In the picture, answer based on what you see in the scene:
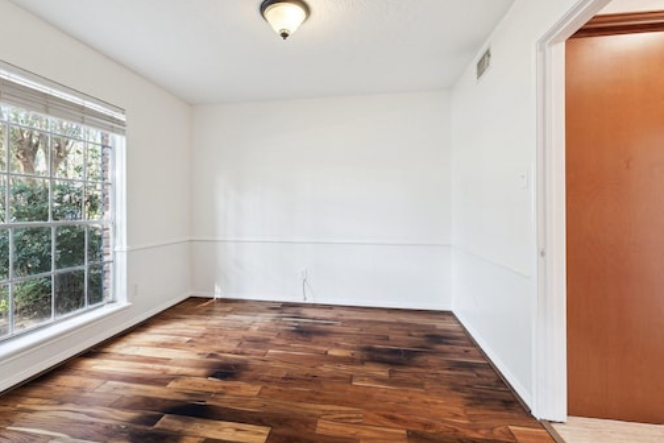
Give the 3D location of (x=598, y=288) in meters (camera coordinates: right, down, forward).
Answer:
(1.58, 0.39, 2.09)

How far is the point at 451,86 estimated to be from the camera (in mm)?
3750

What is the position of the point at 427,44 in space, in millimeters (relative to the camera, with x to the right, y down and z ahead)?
(792, -1520, 2736)

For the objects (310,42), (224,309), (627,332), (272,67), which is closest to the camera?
(627,332)

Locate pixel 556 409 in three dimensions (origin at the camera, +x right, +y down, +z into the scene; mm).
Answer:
(1264, 1068, 1998)

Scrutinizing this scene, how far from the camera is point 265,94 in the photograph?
3.78 metres

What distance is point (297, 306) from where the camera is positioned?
3968mm

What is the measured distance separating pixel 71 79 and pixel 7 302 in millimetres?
1760

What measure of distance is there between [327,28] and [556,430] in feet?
9.76

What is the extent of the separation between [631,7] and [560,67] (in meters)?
0.51

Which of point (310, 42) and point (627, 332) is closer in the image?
point (627, 332)

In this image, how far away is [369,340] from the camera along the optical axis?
302 cm

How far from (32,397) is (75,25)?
2630mm

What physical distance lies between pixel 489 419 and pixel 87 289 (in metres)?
3.29

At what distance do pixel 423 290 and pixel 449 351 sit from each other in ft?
3.83

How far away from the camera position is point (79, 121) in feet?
8.07

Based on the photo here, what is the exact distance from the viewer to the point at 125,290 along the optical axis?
120 inches

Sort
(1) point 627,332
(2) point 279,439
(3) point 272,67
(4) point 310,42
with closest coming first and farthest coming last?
1. (2) point 279,439
2. (1) point 627,332
3. (4) point 310,42
4. (3) point 272,67

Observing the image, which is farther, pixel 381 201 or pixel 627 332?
pixel 381 201

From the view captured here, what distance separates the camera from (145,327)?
3.12m

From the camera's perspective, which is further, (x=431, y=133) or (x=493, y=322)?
(x=431, y=133)

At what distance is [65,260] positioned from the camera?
8.16ft

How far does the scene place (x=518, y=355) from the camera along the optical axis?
2.26 m
